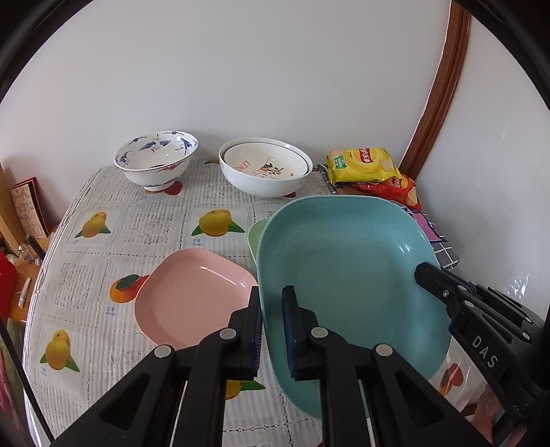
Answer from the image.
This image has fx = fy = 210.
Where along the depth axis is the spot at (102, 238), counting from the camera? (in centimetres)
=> 28.3 cm.
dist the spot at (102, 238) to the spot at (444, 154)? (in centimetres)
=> 91.6 cm.
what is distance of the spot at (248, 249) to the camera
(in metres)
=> 0.332 m.
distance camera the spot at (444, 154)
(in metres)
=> 0.470 m.
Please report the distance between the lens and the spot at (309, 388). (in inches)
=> 3.9 in.
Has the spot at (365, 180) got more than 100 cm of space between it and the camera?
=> No.
